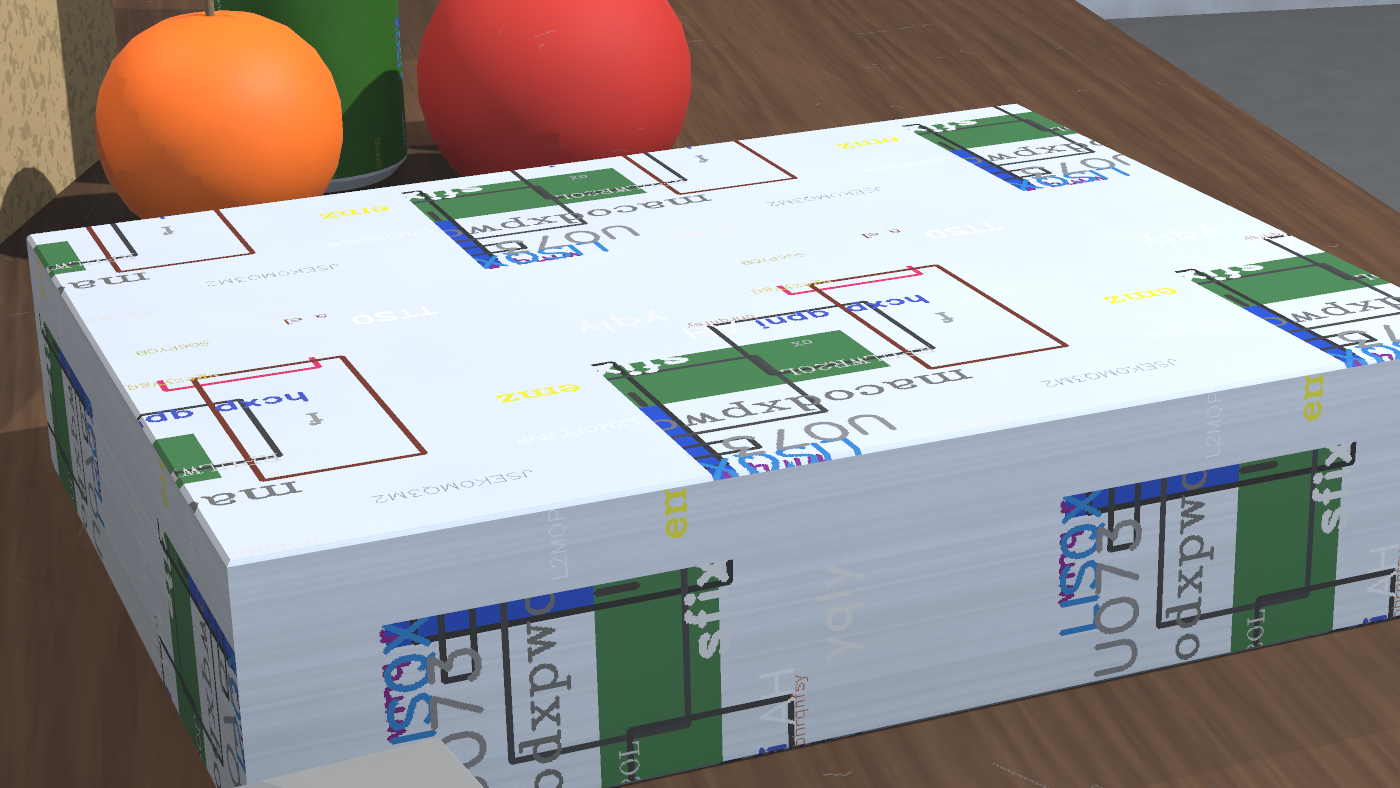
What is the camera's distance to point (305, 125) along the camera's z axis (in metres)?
0.737

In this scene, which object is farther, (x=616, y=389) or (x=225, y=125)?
(x=225, y=125)

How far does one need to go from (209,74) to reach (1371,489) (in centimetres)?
34.8

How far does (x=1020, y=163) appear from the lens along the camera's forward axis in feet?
2.043

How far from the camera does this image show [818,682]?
18.72 inches

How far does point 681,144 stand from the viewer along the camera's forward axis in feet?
2.768

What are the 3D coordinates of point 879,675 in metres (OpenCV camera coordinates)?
(0.031, 0.049, 0.480)

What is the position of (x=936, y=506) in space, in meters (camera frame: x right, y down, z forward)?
(0.040, 0.019, 0.473)

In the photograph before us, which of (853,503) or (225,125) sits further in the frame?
(225,125)

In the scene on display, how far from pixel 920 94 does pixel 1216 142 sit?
10.6cm

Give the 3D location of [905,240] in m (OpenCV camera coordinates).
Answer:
(0.042, -0.032, 0.571)

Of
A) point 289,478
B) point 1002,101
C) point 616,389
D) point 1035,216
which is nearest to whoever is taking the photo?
point 289,478

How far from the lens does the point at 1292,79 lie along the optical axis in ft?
13.077

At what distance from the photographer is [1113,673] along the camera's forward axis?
49.9cm

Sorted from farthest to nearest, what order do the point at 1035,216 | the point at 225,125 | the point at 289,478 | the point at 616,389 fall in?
the point at 225,125, the point at 1035,216, the point at 616,389, the point at 289,478

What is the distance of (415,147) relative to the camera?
2.781ft

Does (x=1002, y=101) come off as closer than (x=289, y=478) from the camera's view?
No

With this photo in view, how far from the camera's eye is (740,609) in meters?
0.465

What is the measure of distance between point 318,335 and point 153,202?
228 mm

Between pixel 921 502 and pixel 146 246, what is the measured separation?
0.194 m

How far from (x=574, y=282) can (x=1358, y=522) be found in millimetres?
158

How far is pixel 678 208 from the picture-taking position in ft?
1.957

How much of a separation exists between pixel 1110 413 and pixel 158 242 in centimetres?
21.4
